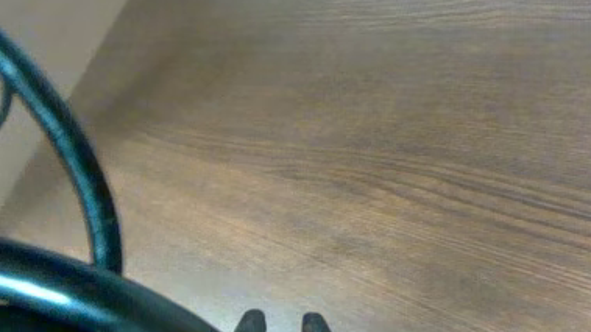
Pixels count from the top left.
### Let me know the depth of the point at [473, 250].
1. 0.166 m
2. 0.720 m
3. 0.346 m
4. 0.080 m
3.

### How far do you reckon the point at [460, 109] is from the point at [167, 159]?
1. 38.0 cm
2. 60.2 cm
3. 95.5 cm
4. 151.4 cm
1.

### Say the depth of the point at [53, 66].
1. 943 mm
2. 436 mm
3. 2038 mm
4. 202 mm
1.

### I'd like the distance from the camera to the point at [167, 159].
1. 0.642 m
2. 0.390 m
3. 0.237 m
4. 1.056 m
1.

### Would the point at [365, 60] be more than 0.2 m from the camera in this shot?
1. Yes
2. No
1.

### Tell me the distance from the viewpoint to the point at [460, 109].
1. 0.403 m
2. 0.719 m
1.

